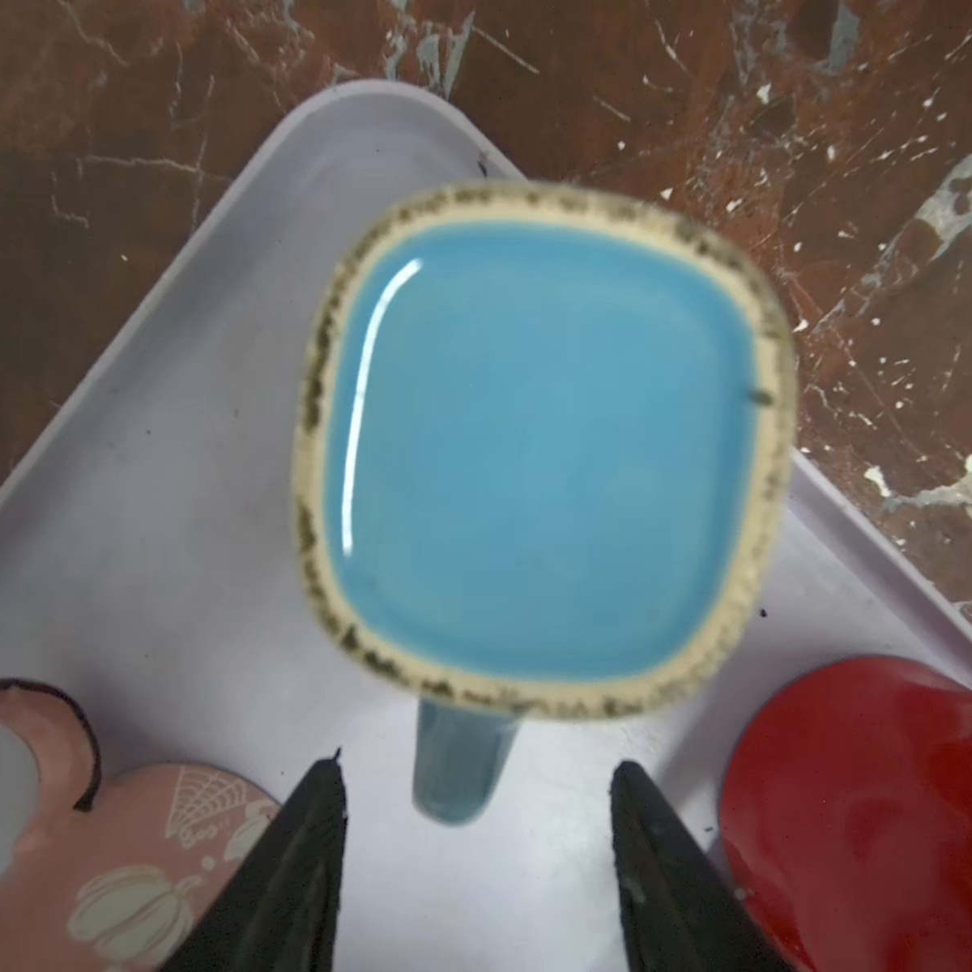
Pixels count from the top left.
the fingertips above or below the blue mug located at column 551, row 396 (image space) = Below
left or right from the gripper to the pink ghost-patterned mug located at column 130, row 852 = Left
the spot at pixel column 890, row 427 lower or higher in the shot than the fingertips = Higher
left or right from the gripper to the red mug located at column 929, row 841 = Right
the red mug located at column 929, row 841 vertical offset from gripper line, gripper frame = 2.2 centimeters down
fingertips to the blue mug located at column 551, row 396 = 7.1 centimeters
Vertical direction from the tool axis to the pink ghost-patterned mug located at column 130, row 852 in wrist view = Down
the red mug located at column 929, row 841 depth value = 11.0 centimeters
